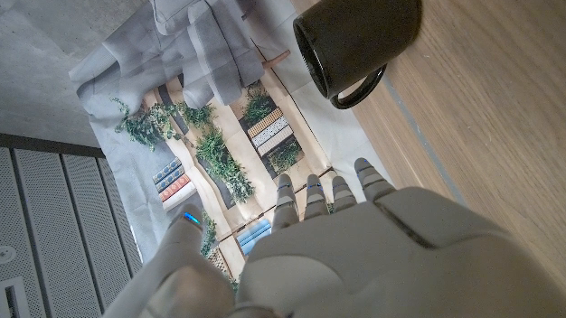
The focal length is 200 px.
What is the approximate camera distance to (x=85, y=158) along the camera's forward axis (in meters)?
1.448

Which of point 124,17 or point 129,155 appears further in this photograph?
point 124,17

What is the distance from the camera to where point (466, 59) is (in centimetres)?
18.4

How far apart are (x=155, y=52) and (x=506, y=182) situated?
1.073 metres

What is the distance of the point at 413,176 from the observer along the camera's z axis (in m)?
0.418

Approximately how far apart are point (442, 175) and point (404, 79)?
0.151 m

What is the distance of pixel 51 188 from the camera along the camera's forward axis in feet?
3.864

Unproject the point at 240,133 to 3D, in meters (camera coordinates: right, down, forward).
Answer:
(-0.139, -0.077, 0.663)

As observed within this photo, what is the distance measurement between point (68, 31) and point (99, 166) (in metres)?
0.987

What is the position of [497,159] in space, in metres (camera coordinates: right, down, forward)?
(0.214, 0.001, 0.203)

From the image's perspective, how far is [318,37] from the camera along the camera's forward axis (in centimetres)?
20.2

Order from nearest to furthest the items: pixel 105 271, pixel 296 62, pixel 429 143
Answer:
pixel 429 143 → pixel 296 62 → pixel 105 271

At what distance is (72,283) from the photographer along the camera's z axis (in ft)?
3.433

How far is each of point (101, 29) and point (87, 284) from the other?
4.023 ft

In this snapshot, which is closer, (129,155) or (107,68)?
(129,155)

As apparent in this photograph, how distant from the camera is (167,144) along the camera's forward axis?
0.726 metres

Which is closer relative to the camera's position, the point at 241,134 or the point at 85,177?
the point at 241,134

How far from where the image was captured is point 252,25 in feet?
2.454

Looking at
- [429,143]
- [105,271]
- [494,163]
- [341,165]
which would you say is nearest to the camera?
[494,163]

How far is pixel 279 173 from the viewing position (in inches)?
25.52

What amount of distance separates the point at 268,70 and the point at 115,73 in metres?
0.678

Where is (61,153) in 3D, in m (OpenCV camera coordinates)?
(-1.469, -0.034, 1.322)

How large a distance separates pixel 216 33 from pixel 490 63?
0.822 m
